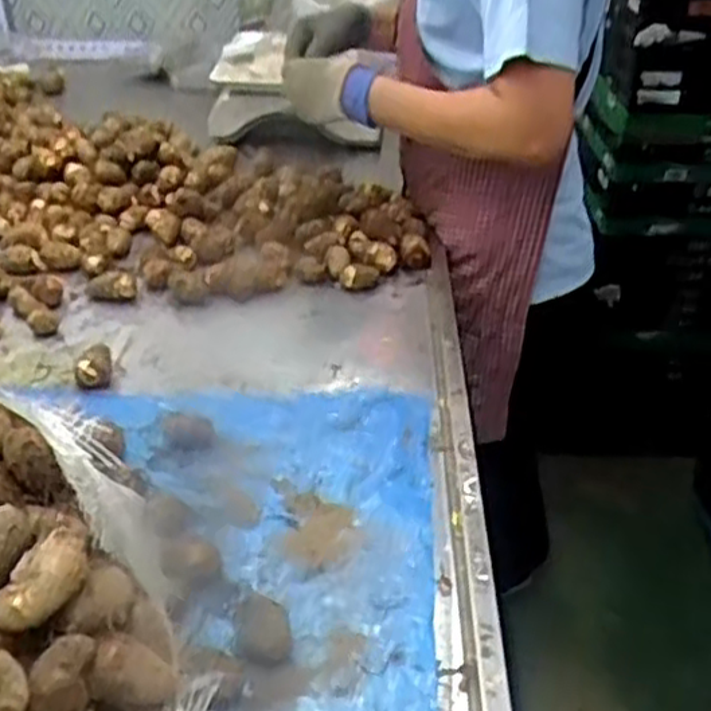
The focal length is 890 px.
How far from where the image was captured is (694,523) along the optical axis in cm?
175.8

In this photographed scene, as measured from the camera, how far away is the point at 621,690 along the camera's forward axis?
5.192ft

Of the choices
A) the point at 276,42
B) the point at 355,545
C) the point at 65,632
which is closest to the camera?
the point at 65,632

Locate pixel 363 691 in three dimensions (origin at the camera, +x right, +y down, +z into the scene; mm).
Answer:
(6, 243, 637)

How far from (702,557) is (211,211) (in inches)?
45.69

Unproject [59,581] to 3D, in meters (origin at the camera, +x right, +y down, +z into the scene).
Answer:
(-0.159, 0.121, 0.475)

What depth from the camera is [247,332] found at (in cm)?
106.4

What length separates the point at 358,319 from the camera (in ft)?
3.506

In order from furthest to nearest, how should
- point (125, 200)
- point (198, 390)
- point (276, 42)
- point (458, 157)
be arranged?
point (276, 42), point (125, 200), point (458, 157), point (198, 390)

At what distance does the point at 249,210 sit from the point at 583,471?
100.3 cm

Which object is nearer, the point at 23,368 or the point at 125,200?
the point at 23,368

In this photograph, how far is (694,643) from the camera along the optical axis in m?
1.629

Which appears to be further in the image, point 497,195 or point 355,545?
point 497,195

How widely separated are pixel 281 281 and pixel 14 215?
0.418 meters

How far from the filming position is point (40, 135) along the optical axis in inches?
52.78

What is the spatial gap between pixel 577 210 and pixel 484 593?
1.860ft

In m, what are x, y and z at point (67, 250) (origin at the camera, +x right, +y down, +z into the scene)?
(-0.365, -0.133, 1.137)

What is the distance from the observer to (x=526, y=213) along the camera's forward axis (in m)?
1.058

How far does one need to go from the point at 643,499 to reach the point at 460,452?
113.5cm

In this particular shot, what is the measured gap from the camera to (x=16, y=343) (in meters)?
1.025

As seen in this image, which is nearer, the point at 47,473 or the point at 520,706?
the point at 47,473

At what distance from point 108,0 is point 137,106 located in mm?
288

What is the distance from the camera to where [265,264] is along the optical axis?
1.094 metres
